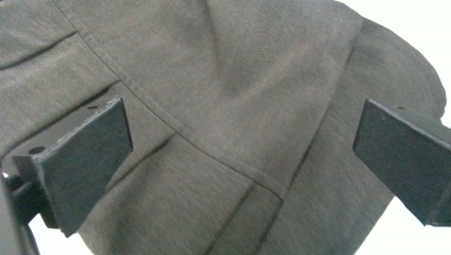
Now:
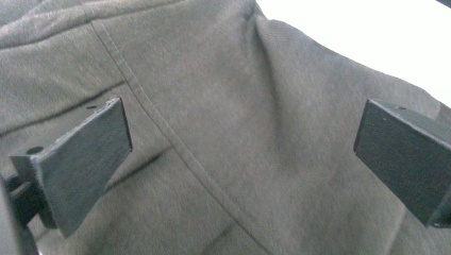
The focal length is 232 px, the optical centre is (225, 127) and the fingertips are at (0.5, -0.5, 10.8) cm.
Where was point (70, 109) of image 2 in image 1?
[28, 58]
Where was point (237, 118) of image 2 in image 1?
[182, 56]
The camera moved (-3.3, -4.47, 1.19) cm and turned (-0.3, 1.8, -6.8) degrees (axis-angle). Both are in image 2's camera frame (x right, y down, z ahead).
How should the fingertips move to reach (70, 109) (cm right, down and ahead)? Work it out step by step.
Same point in image 1: (28, 58)
Lens distortion: small
Without the rotation = (28, 58) rotated by (0.3, -1.8, 6.8) degrees = (25, 31)
Disparity in y = 31 - 109 = -78 px
Pixels from centre = 31 - 127 = -96 px
Depth = (focal length × move down - pixels from centre × move ahead) / disparity = (232 × (-4.47) - (-96) × 1.19) / (-78) = (-1037.04 - (-114.24)) / (-78) = -922.8 / (-78) = 11.8 cm
Right of the camera ≈ -8.0 cm
Down from the camera ≈ -1.0 cm
Offset = (right, down, depth) - fingertips = (-8.0, -1.0, 11.8) - (0.5, -0.5, 10.8) = (-8.5, -0.5, 1.0) cm
Between the fingers? no
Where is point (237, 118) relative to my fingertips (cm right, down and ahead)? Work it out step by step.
Same point in image 1: (182, 56)
Lens distortion: small
Without the rotation = (182, 56) rotated by (0.3, -1.8, 6.8) degrees = (183, 49)
Disparity in y = 49 - 118 = -69 px
Pixels from centre = 49 - 127 = -78 px
Depth = (focal length × move down - pixels from centre × move ahead) / disparity = (232 × (-4.47) - (-78) × 1.19) / (-69) = (-1037.04 - (-92.82)) / (-69) = -944.22 / (-69) = 13.7 cm
Right of the camera = (x - centre x) × depth / focal length = (237 - 225) × 13.7 / 232 = 0.7 cm
Down from the camera = (y - centre y) × depth / focal length = (118 - 127) × 13.7 / 232 = -0.5 cm
Offset = (right, down, depth) - fingertips = (0.7, -0.5, 13.7) - (0.5, -0.5, 10.8) = (0.2, 0.0, 2.9) cm
Between the fingers? no
